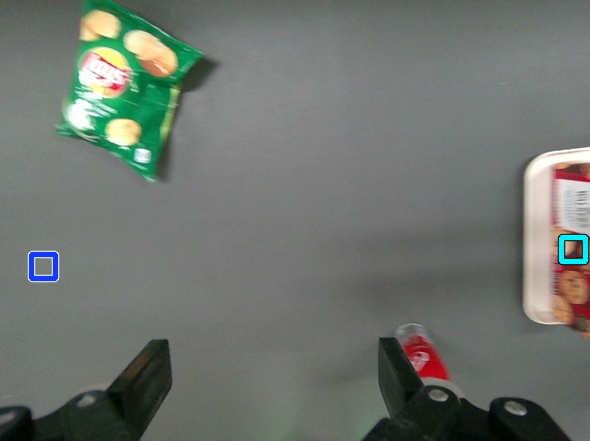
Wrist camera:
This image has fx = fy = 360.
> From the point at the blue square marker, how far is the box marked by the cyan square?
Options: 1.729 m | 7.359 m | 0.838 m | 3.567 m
0.838 m
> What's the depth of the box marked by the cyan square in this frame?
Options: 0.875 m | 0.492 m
0.492 m
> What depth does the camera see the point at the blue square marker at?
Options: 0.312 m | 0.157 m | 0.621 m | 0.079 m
0.621 m
